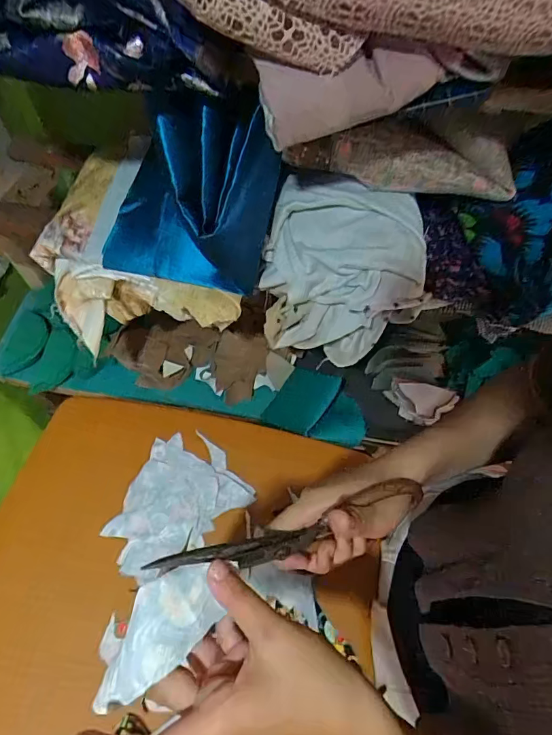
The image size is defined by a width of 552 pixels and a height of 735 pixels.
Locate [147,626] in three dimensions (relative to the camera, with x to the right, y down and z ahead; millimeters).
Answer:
(-70, 142, 239)

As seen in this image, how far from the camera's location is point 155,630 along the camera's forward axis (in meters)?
0.238

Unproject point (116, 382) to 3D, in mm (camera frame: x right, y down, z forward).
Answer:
(-273, 26, 748)

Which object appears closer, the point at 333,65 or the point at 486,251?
the point at 333,65

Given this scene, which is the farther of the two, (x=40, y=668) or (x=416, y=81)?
(x=40, y=668)

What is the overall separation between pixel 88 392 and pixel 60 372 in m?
0.067

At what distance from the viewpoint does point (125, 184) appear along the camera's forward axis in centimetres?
52.2

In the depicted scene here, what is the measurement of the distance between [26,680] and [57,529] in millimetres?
165

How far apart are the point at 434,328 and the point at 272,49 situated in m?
0.522

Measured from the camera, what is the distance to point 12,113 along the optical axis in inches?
24.95

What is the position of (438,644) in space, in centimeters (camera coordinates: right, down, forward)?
(11.8, 20.0, 31.7)

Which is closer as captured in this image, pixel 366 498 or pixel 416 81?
pixel 366 498

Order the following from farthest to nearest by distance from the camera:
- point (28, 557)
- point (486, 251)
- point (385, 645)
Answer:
point (28, 557), point (486, 251), point (385, 645)

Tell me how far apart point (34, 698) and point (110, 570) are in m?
0.150

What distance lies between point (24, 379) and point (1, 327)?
141mm

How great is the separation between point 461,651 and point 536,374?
22.4cm

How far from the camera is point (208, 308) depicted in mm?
511

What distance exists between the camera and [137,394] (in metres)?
0.751

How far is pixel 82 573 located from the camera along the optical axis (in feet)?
1.909

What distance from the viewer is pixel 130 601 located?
59.6cm

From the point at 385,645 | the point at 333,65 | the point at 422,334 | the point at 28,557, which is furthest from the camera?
the point at 422,334

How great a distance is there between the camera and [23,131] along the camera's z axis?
0.656 meters

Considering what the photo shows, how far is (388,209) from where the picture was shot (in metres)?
0.473
